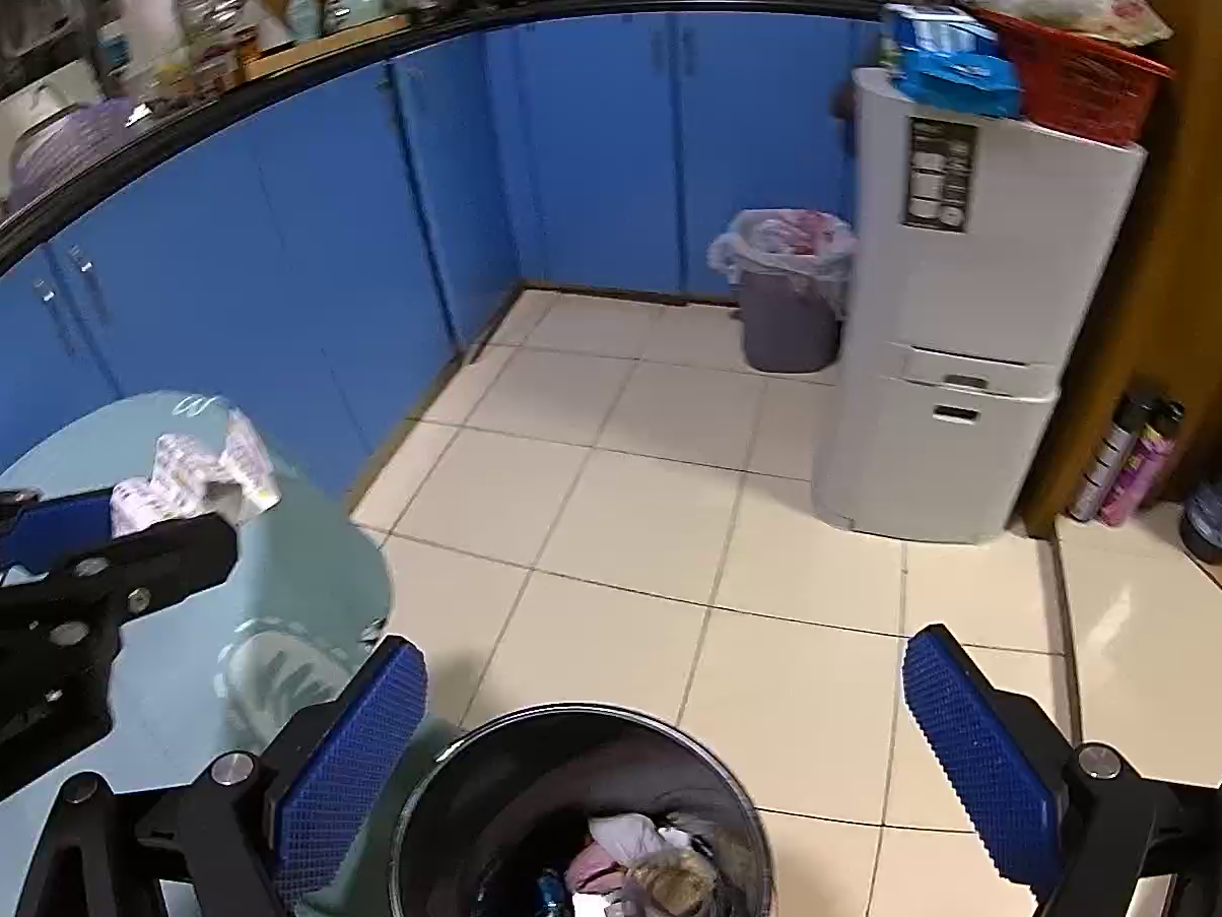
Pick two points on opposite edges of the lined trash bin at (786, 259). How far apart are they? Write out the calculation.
Actual span ≈ 35.7 cm
Opposite edges: (782, 209), (782, 372)
Apparent span = 372 - 209 = 163 px
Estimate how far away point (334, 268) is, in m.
0.938
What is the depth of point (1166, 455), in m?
0.802
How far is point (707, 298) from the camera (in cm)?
153.1
